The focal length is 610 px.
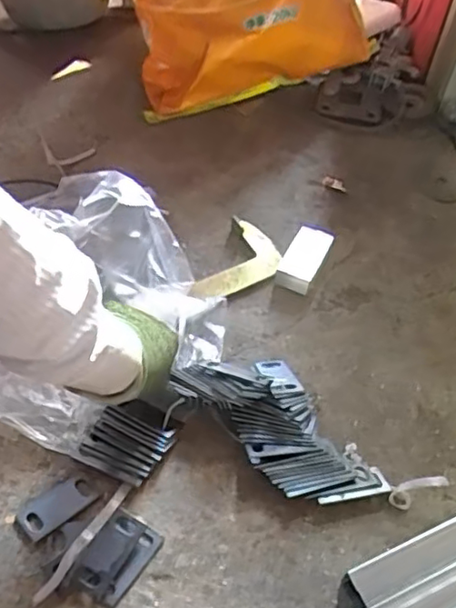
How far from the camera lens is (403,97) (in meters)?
1.22

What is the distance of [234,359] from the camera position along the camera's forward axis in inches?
31.74

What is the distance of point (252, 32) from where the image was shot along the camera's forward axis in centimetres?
105.6

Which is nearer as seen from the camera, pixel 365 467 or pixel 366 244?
pixel 365 467

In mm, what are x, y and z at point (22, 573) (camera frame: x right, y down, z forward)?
(-218, 284, 611)

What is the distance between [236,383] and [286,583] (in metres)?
0.23

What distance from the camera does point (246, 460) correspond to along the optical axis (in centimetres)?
69.8

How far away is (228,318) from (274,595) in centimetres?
37.5

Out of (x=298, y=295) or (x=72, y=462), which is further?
(x=298, y=295)

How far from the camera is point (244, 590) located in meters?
0.61

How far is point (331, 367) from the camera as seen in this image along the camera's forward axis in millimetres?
798

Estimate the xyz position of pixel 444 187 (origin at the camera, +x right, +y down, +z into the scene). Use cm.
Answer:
(37.3, -19.5, 109.1)

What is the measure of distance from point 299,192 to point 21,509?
2.178 ft

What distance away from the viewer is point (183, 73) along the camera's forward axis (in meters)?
1.09

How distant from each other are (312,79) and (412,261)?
18.02 inches

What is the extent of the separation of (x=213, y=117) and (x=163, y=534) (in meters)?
0.76

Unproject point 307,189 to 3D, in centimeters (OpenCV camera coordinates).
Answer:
(13.1, -18.5, 104.8)

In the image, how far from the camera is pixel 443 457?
2.403 ft

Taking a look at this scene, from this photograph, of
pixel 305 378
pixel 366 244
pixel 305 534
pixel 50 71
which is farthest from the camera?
pixel 50 71

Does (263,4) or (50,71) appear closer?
(263,4)

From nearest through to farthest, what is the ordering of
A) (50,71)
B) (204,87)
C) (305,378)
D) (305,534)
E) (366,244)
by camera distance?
(305,534) → (305,378) → (366,244) → (204,87) → (50,71)

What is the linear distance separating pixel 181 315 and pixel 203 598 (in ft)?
1.19

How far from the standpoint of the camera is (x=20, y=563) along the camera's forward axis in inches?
24.30
